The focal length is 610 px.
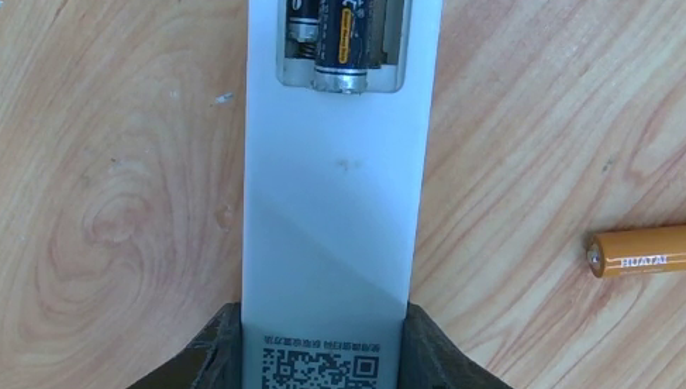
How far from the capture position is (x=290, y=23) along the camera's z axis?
114 mm

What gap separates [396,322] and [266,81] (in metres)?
0.056

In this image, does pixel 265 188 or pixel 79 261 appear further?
pixel 79 261

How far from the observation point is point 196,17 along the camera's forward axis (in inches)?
5.22

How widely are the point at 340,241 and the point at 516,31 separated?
59 millimetres

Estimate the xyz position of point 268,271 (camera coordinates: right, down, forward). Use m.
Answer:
(-0.015, 0.016, 0.124)

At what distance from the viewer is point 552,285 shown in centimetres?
14.8

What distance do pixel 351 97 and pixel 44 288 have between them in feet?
0.301

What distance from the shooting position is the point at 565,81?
0.137 meters

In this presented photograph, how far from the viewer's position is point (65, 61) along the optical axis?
0.135 m

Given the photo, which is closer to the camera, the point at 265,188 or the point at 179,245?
the point at 265,188

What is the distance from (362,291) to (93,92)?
0.243 feet

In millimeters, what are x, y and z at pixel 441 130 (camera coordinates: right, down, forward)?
(22, -14, 139)

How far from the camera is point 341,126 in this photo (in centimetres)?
11.8

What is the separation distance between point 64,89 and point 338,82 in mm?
66

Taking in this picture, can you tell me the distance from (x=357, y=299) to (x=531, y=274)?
0.048 metres

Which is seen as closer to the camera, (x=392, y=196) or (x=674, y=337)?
(x=392, y=196)

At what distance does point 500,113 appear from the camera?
0.138 meters

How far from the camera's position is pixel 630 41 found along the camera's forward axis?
0.442 feet

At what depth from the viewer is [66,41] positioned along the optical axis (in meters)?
0.134

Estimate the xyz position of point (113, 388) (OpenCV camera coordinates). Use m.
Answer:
(-0.060, 0.051, 0.155)
